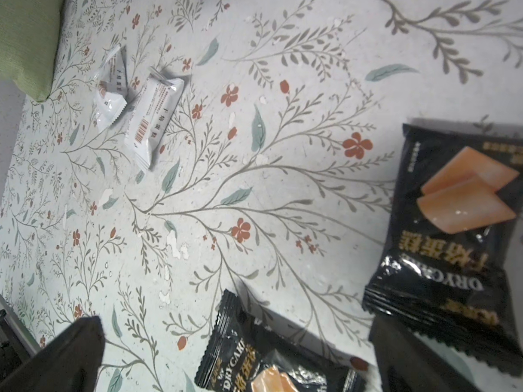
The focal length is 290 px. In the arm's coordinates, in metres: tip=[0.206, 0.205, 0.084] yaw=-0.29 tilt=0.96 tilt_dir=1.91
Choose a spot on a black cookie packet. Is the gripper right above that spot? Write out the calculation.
Black cookie packet: at (467, 177)
Where the gripper would land: (331, 305)
Error right in the image ≈ 0.066 m
Error up in the image ≈ 0.052 m
Image right, in the arm's axes = (cos(yaw), sin(yaw)) = (cos(-0.29), sin(-0.29)) = (0.958, -0.286)
Image up, in the arm's axes = (-sin(yaw), cos(yaw)) = (0.286, 0.958)
Move = error right * image right + error up * image up = 0.066 * (0.958, -0.286) + 0.052 * (0.286, 0.958) = (0.078, 0.031) m
Target = tip + move = (0.206, 0.205) + (0.078, 0.031) = (0.284, 0.236) m
Length of the move = sqrt(0.078^2 + 0.031^2) = 0.084 m
Lined up (within 0.02 m)? 0.084 >= 0.02, so no
